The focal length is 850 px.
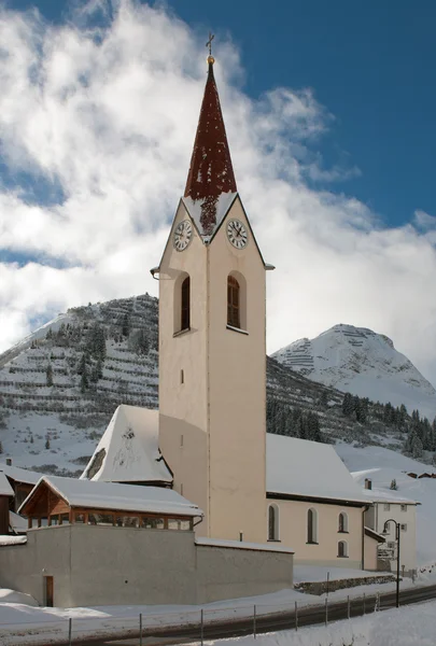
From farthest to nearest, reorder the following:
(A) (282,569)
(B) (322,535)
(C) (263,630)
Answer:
1. (B) (322,535)
2. (A) (282,569)
3. (C) (263,630)

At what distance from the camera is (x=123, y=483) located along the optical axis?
134 ft

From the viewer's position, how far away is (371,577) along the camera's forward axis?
5144 cm

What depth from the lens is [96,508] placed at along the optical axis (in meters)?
34.0

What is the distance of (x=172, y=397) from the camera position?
151ft

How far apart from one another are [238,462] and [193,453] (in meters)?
2.60

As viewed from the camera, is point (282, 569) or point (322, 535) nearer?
point (282, 569)

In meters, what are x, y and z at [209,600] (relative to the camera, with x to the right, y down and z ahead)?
(-0.37, 11.95, 36.56)

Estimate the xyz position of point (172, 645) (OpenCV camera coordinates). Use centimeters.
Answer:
(-130, 927, 2439)

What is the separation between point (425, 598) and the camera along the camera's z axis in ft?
151

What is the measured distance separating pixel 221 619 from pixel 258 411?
1636cm

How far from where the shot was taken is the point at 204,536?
42062 millimetres

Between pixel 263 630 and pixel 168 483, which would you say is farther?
pixel 168 483

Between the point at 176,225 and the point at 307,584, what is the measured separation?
20.8 metres

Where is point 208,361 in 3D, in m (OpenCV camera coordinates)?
(-0.51, 2.00, 44.44)

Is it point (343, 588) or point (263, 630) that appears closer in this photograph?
point (263, 630)

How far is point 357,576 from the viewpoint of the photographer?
50438mm

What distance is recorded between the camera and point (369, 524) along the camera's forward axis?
64.8m

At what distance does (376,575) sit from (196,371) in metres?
18.7

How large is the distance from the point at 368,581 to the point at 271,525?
24.0 feet

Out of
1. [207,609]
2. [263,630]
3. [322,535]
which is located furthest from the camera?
[322,535]

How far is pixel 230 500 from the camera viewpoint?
144 feet

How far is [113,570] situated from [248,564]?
317 inches
